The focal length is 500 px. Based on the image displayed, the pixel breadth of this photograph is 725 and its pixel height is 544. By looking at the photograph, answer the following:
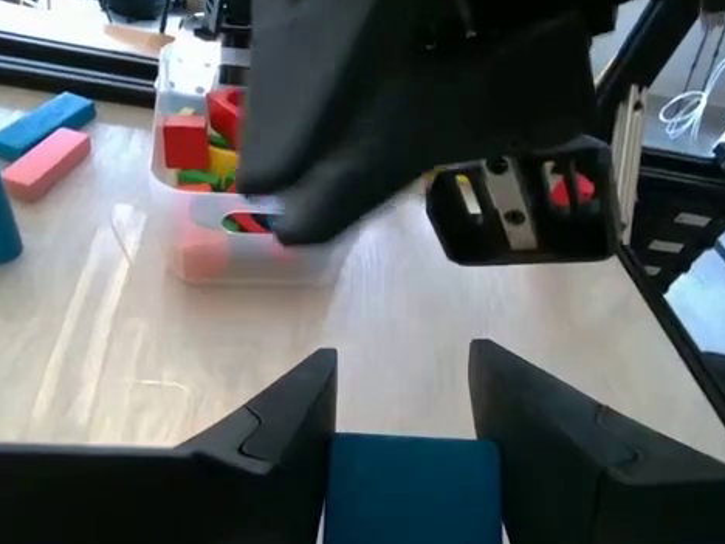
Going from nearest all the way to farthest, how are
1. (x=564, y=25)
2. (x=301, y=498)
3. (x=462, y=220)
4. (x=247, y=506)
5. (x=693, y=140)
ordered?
(x=247, y=506) < (x=301, y=498) < (x=564, y=25) < (x=462, y=220) < (x=693, y=140)

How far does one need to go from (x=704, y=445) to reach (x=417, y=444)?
353 mm

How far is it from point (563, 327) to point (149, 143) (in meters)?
0.371

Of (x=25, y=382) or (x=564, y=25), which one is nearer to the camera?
(x=564, y=25)

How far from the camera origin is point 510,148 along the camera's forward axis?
107mm

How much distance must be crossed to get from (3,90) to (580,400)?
1.712ft

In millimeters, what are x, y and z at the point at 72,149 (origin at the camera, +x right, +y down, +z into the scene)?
(-221, -93, 370)

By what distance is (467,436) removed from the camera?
30.1cm

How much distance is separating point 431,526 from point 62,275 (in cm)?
30.6

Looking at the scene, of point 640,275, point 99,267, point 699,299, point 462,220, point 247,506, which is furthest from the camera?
point 699,299

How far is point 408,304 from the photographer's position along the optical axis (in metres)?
0.367

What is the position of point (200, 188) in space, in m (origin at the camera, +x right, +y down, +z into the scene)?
(-0.113, -0.058, 0.345)

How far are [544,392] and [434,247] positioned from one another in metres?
0.345

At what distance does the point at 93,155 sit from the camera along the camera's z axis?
0.392 meters

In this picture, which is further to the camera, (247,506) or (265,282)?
(265,282)

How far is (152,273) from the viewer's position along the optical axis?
0.326 m

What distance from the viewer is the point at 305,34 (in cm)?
8.6

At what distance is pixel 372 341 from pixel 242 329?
8.5cm

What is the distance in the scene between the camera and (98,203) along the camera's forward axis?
358mm

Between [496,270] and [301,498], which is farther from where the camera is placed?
[496,270]

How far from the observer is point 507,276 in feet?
1.370

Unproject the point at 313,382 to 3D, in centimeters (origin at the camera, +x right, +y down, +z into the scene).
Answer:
(-0.8, 1.8, 8.0)

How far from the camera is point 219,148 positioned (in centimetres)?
37.1
